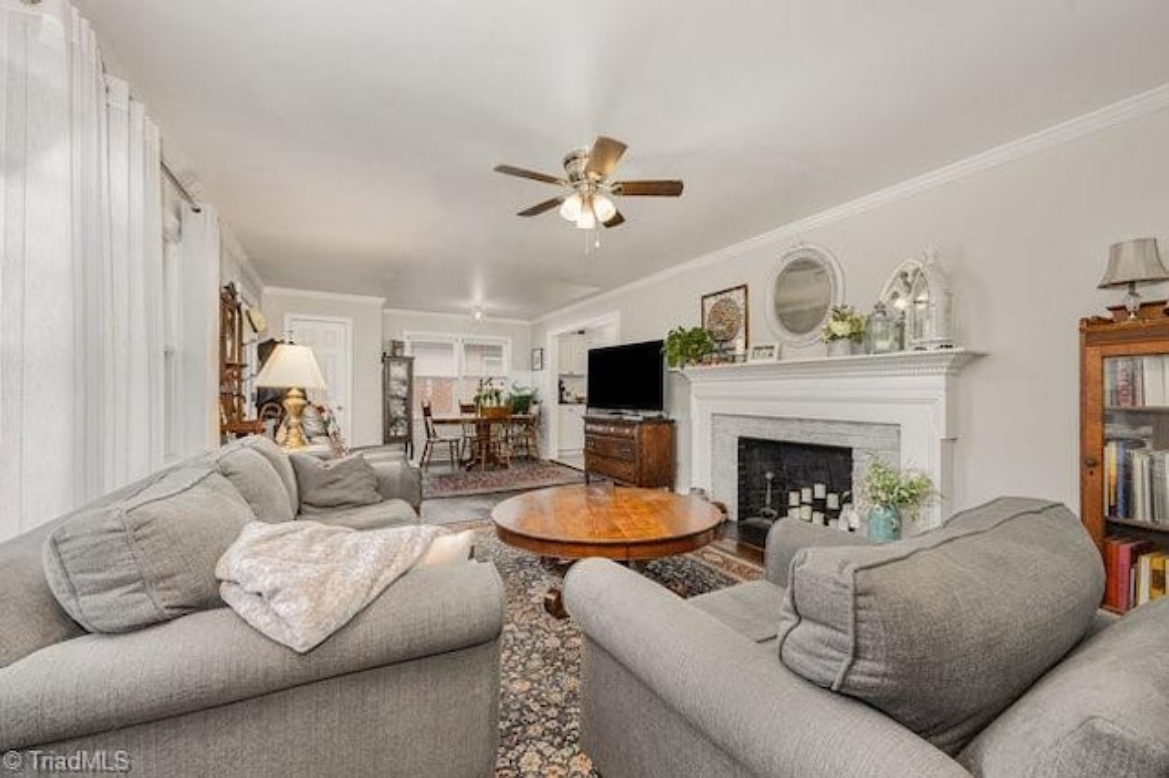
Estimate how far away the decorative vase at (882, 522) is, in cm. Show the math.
Endpoints: (883, 506), (883, 542)
True size: about 20.1 cm
Apparent size = 542 - 506 = 36 px
Focal length: about 500 px
Distance from the camera = focal length * true size / apparent size = 500 * 20.1 / 36 = 279.2 cm
